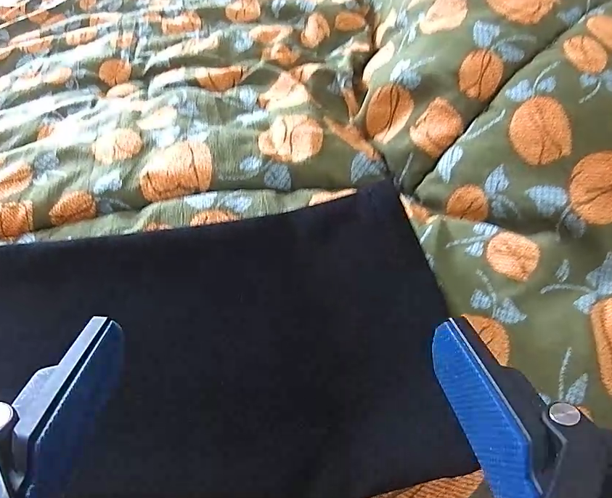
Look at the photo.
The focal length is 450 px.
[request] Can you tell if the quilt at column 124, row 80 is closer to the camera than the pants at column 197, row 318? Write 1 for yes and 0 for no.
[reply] 0
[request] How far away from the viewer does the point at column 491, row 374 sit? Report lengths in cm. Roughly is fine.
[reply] The distance from the camera to the point at column 491, row 374 is 9 cm.
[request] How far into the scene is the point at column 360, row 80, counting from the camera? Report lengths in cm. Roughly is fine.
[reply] From the viewpoint of this photo, the point at column 360, row 80 is 33 cm away.
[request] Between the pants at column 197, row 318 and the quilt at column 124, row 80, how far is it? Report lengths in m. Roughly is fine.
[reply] The actual distance between the quilt at column 124, row 80 and the pants at column 197, row 318 is close to 0.31 m.
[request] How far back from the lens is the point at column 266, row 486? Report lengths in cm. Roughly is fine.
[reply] The range from the camera to the point at column 266, row 486 is 15 cm.
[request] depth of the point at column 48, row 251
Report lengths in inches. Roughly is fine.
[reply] The point at column 48, row 251 appears at a camera distance of 8 in.
